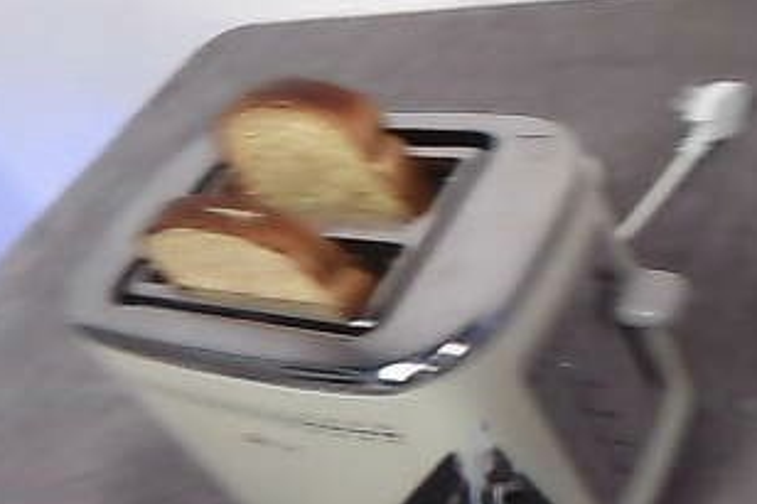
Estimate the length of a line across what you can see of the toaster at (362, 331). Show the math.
True size ≈ 28.1 cm
Edges: (71, 323), (673, 340)
Size in pixels = √((673 - 71)² + (340 - 323)²) = 602 px
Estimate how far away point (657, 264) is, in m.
0.653
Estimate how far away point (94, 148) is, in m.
1.463
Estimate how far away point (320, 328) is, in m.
0.438
